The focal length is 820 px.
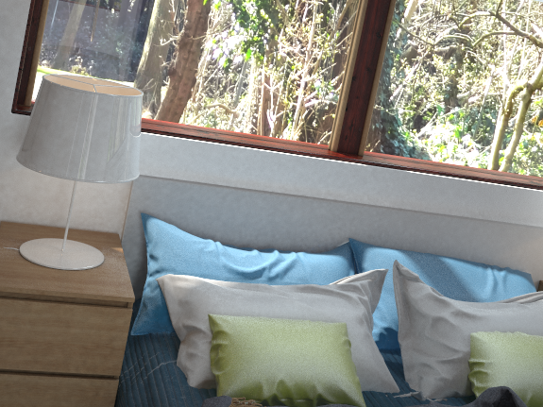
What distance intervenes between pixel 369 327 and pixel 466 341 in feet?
1.10

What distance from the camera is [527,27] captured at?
357cm

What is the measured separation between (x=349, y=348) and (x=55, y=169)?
1.10 m

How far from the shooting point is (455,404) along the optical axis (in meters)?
2.88

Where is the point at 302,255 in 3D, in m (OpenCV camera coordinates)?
(0.12, 0.19, 3.22)

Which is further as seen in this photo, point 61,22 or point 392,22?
point 392,22

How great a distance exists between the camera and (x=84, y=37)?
3095 mm

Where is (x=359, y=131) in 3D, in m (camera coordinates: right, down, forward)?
(0.37, -0.30, 3.49)

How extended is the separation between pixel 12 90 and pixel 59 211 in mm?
488

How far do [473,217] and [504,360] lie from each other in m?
0.86

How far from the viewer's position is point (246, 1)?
10.5 ft

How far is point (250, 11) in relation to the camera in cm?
323

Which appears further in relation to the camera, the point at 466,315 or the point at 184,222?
the point at 184,222

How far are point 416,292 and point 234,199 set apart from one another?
77cm

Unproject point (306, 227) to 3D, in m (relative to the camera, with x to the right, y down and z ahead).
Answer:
(0.14, 0.09, 3.37)

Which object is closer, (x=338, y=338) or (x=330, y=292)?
(x=338, y=338)

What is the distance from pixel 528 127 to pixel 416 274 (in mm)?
1064

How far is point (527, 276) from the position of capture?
3.60 metres

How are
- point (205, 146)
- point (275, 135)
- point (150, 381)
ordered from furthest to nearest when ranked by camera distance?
1. point (275, 135)
2. point (205, 146)
3. point (150, 381)

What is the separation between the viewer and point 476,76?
3.57 m

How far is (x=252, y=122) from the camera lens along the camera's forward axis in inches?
133

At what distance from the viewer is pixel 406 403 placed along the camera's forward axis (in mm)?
2811

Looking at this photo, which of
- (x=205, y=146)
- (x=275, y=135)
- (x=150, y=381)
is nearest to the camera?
(x=150, y=381)
